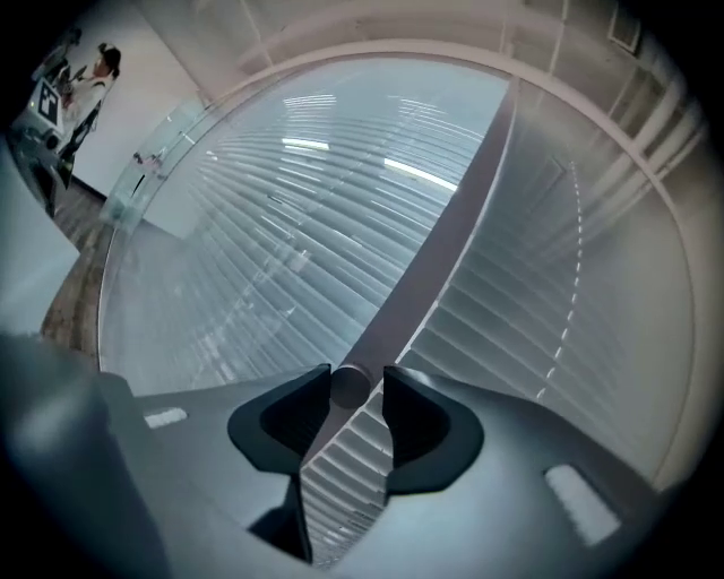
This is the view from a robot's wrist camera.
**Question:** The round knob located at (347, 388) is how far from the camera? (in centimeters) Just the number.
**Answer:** 9.7

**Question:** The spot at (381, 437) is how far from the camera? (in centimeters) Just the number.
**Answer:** 12.7

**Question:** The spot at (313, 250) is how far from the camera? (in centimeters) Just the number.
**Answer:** 19.8

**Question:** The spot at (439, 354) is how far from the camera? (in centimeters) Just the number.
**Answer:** 14.1

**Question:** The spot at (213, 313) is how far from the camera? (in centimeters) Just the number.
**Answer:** 20.3

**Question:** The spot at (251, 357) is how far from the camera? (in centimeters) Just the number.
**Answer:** 17.6

